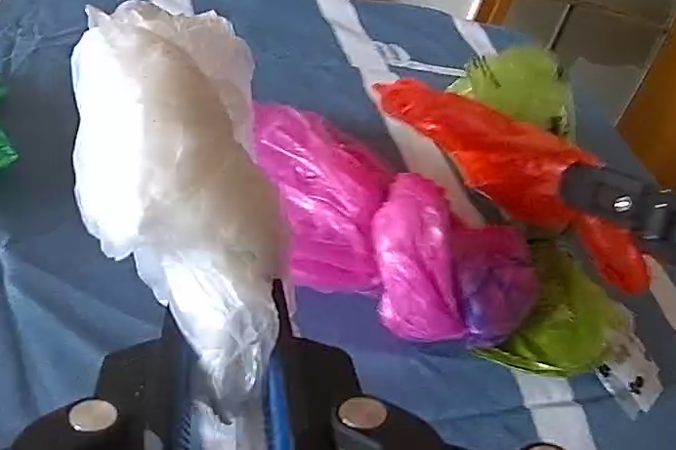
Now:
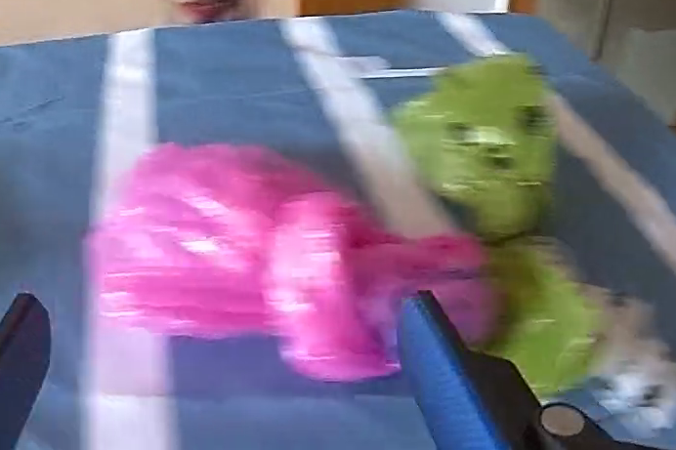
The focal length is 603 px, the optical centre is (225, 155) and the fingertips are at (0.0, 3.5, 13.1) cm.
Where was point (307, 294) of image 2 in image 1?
[420, 263]
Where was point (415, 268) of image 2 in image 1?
[495, 253]
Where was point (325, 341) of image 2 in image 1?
[425, 306]
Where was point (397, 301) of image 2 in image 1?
[485, 278]
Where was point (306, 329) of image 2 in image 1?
[411, 293]
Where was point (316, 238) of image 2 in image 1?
[428, 214]
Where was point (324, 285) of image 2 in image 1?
[438, 257]
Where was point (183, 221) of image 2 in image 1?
[295, 179]
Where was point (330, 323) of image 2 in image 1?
[433, 291]
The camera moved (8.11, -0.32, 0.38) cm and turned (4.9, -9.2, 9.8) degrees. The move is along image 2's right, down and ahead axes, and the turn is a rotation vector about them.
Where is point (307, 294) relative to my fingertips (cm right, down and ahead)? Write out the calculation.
Same point in image 1: (420, 263)
Lens distortion: small
With the camera's turn undone = (420, 263) rotated by (-4.9, 9.2, -9.8) degrees = (560, 280)
Parallax in x = 560 - 307 = 253 px
Pixels from centre = 560 - 225 = 335 px
Depth = (focal length × move right - pixels from centre × move ahead) / parallax = (603 × 8.11 - 335 × 0.38) / 253 = (4890.33 - 127.3) / 253 = 4763.03 / 253 = 18.8 cm
Right of the camera = (x - centre x) × depth / focal length = (307 - 225) × 18.8 / 603 = 2.6 cm
Down from the camera = (y - centre y) × depth / focal length = (294 - 155) × 18.8 / 603 = 4.3 cm
From the fingertips = (right, down, depth) - fingertips = (2.6, 4.3, 18.8) - (0.0, 3.5, 13.1) = (2.6, 0.8, 5.7) cm
Between the fingers? no
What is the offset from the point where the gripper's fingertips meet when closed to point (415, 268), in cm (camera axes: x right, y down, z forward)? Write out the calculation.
Same point in image 1: (495, 253)
Lens distortion: too large to triangulate
Estimated depth ≈ 19.0 cm
Right of the camera ≈ 6.3 cm
Down from the camera ≈ 3.8 cm
From the fingertips = (right, down, depth) - fingertips = (6.3, 3.8, 19.0) - (0.0, 3.5, 13.1) = (6.3, 0.3, 5.9) cm
Between the fingers? no
